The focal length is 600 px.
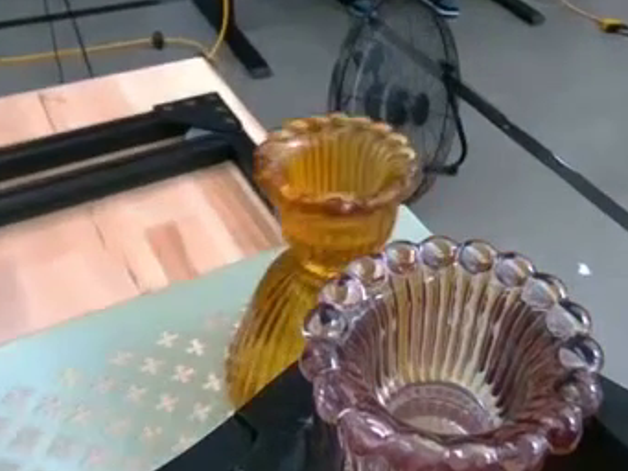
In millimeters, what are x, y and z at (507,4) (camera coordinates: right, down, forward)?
(939, -1116, 2830)

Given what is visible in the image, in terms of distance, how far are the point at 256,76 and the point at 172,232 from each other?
6.273ft

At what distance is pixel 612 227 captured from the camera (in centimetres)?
170.0

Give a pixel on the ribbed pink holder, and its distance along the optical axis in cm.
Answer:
[446,385], 9.4 cm

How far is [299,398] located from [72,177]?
45.9cm

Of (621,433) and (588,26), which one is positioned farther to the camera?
(588,26)

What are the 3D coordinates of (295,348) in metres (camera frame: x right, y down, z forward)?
(-0.005, 0.032, 0.170)

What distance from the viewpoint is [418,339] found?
3.59 inches

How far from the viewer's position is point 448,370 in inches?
3.67

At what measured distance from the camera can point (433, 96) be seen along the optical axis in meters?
1.647

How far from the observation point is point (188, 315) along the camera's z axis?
21.9cm

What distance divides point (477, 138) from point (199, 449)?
206.9cm

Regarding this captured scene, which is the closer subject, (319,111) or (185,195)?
(185,195)

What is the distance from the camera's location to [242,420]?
0.240 feet

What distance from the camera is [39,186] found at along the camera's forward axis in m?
0.484

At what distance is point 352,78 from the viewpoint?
1.455 metres

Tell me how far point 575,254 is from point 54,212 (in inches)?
57.95

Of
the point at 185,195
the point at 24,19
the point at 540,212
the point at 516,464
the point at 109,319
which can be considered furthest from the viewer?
the point at 24,19
